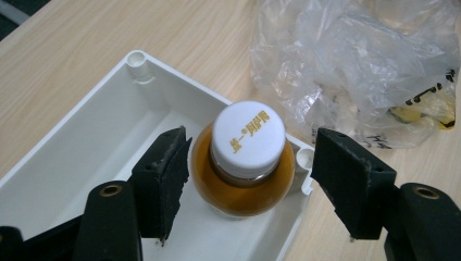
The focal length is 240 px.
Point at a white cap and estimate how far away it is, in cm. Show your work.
Position in the image: (248, 127)
Endpoints: (248, 101), (248, 178)
Apparent size = 178 - 101 = 77 px
Physical size: about 3.2 cm
Distance from the camera = focal length * physical size / apparent size = 240 * 3.2 / 77 = 10.0 cm
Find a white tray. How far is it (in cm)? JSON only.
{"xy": [146, 100], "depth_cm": 26.0}
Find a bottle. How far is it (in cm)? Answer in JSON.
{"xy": [243, 159], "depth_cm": 9.0}
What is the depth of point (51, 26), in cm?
33.2
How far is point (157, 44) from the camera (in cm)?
32.1
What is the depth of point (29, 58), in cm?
31.2
